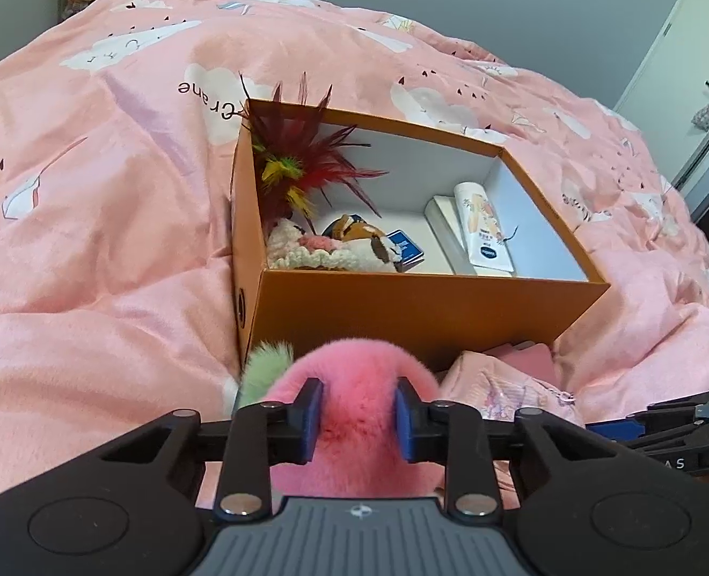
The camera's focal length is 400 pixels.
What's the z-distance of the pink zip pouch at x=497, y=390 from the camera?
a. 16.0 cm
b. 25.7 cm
b.
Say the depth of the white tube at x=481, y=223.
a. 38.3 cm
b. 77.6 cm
a.
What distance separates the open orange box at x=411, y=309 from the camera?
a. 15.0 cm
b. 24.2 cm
b.
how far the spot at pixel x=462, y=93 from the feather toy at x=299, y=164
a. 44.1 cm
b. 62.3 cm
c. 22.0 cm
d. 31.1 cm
a.
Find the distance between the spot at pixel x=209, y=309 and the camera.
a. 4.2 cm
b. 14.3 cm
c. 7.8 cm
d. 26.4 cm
d.
